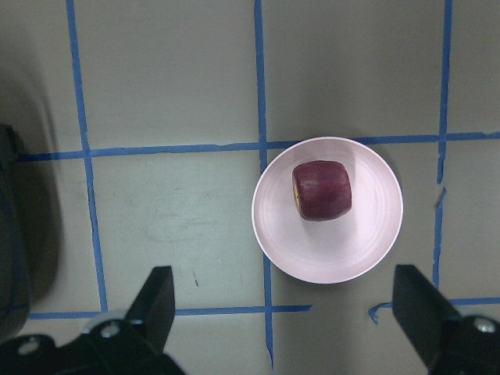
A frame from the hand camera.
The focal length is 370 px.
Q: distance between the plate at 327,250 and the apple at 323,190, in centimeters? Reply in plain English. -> Estimated: 12.9 centimeters.
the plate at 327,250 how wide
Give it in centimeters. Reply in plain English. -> About 19.3 centimeters.
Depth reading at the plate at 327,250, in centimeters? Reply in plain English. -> The camera is 49.9 centimeters from the plate at 327,250.
